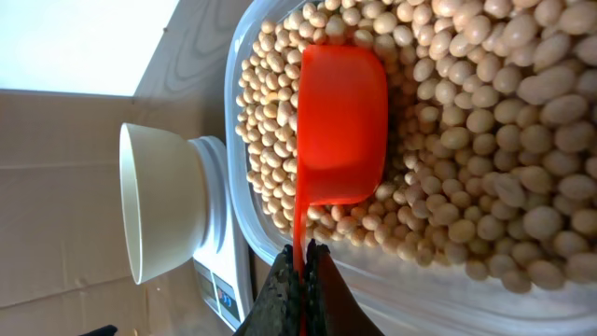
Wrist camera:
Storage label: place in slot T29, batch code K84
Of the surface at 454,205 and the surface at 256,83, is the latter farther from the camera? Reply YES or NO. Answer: YES.
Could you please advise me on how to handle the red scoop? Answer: Hold it firmly by the handle and keep it level when lifting so nothing spills.
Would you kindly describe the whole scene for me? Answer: A pale container filled with small, round, tan beans takes up much of the view, and a red scoop lies on top of them with its handle at a dark gripper. To the left, a white, empty-looking cup sits on what appears to be a small scale. The surface around them is brownish, and the view is tilted.
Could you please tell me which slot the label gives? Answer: Slot T29
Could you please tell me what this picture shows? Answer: A red scoop held by a dark gripper is resting on a container full of round, tan beans, with a white cup-like container on a scale nearby.
